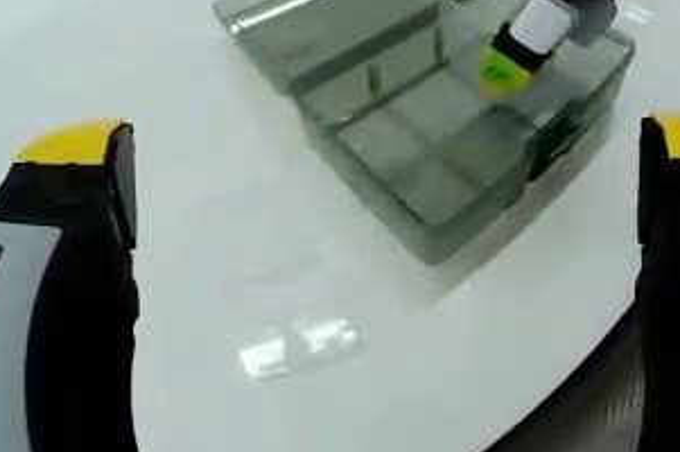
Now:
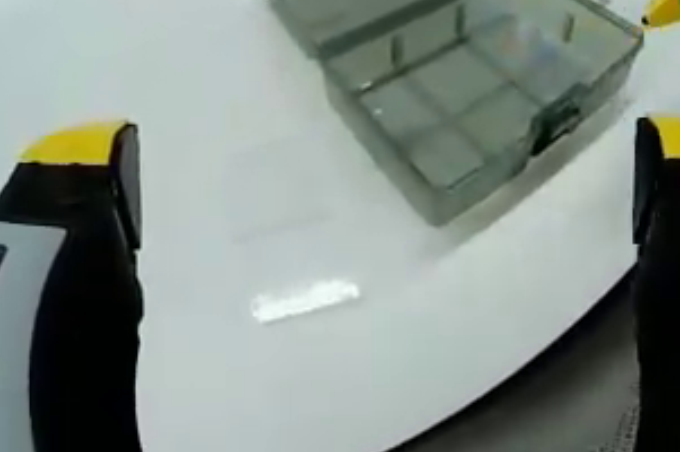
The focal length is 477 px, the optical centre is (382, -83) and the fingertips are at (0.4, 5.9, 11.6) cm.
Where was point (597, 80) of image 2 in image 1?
[593, 93]
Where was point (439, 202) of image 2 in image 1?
[432, 239]
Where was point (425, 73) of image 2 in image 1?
[406, 102]
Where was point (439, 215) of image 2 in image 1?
[433, 254]
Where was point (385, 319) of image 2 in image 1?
[384, 365]
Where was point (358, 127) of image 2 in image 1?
[338, 165]
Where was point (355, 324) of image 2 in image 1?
[354, 371]
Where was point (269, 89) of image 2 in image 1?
[243, 128]
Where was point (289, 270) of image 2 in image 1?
[280, 319]
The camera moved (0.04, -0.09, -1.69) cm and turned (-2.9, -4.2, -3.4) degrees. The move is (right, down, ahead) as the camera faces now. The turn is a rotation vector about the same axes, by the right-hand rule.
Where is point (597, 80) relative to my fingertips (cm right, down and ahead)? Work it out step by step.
Same point in image 1: (593, 93)
Lens distortion: too large to triangulate
Depth ≈ 22.4 cm
Right of the camera ≈ 11.4 cm
Down from the camera ≈ 8.6 cm
From the fingertips = (right, down, depth) − fingertips = (11.4, 8.6, 22.4) − (0.4, 5.9, 11.6) = (11.0, 2.7, 10.8) cm
Between the fingers? no
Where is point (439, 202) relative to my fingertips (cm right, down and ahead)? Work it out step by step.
Same point in image 1: (432, 239)
Lens distortion: too large to triangulate
Depth ≈ 18.2 cm
Right of the camera ≈ 2.5 cm
Down from the camera ≈ 12.5 cm
From the fingertips = (right, down, depth) − fingertips = (2.5, 12.5, 18.2) − (0.4, 5.9, 11.6) = (2.1, 6.6, 6.6) cm
Between the fingers? no
